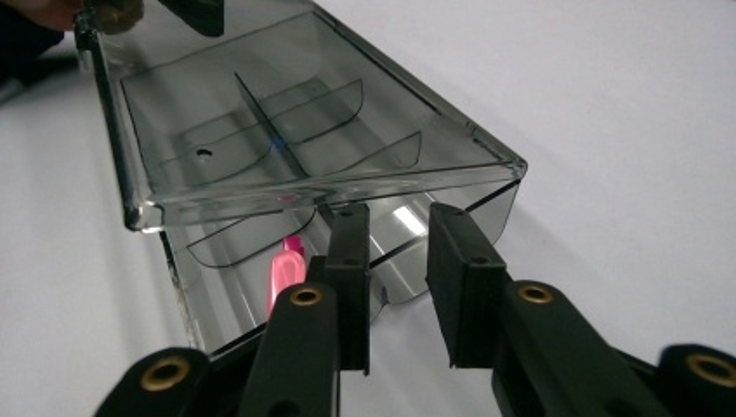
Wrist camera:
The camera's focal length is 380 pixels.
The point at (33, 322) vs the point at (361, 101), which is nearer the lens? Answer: point at (33, 322)
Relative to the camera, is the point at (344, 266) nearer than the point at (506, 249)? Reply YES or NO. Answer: YES.
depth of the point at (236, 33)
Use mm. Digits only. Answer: 224
